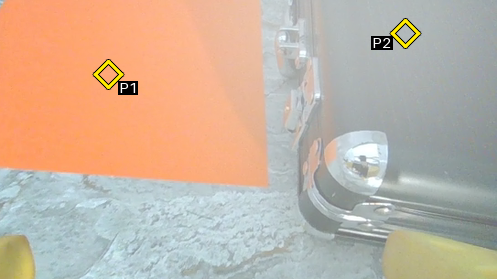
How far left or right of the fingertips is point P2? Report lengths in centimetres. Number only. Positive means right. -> +8.6
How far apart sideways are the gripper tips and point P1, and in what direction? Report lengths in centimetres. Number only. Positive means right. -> -6.2
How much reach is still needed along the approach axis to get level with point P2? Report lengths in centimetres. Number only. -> 8.4
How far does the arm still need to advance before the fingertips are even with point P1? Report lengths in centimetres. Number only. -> 14.9
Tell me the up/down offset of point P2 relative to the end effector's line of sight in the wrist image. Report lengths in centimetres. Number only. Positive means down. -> -3.9
